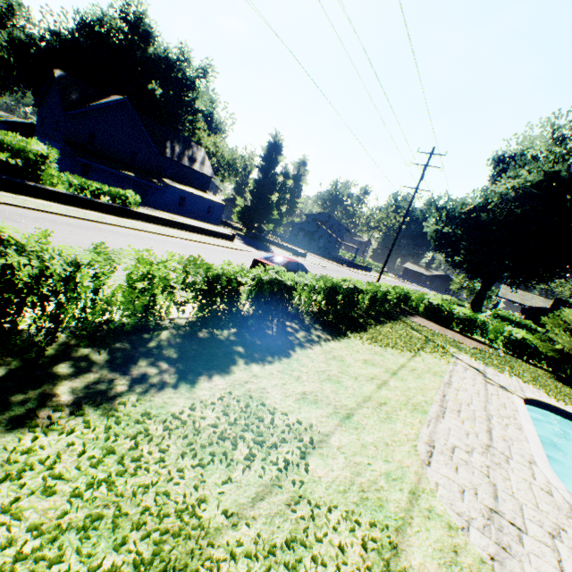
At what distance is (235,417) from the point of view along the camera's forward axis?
15.5 ft

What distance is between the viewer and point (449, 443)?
6.29 m

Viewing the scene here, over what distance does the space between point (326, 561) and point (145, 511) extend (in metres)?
2.01

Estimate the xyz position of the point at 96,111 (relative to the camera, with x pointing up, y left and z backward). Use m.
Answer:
(19.99, 21.63, -32.72)

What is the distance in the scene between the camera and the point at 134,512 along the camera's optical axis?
115 inches

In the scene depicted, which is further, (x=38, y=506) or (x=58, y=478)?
(x=58, y=478)

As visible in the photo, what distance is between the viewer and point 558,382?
56.5 ft

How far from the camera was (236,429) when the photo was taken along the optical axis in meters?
4.40

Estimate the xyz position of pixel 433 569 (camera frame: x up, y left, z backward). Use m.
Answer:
(-3.40, -1.77, -3.43)

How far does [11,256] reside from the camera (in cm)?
365

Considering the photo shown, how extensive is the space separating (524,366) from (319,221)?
59.3 meters

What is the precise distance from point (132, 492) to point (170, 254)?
4679 millimetres

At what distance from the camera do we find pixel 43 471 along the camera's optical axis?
298 centimetres

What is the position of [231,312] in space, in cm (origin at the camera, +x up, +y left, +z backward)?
(-70, 145, -757)

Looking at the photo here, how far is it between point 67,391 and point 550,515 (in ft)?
27.5

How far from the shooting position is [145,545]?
2693mm

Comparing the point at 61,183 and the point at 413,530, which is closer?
the point at 413,530

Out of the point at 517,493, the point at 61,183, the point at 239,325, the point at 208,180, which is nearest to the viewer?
the point at 517,493

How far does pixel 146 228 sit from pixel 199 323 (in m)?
14.1

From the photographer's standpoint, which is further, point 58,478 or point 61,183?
point 61,183

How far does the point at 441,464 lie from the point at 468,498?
0.67 meters

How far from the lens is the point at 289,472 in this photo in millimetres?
4074

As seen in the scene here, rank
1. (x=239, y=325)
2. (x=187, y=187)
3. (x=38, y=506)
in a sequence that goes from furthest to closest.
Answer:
(x=187, y=187) > (x=239, y=325) > (x=38, y=506)
